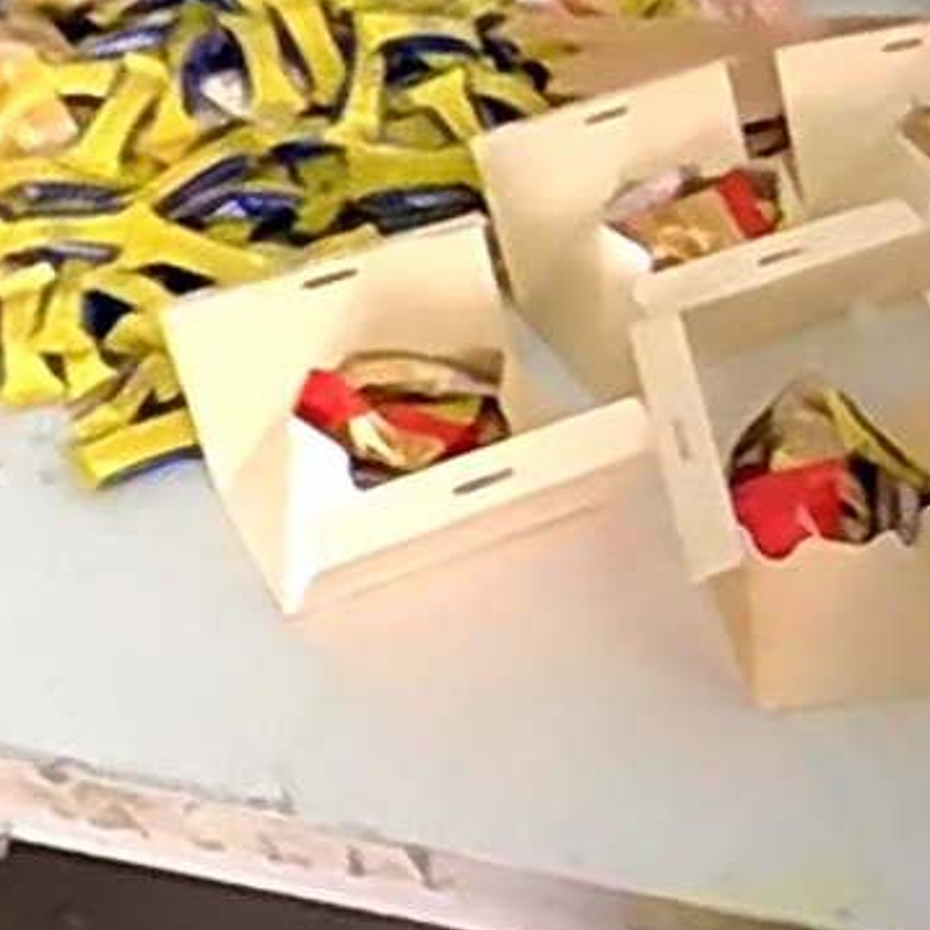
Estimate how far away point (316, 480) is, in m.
0.626
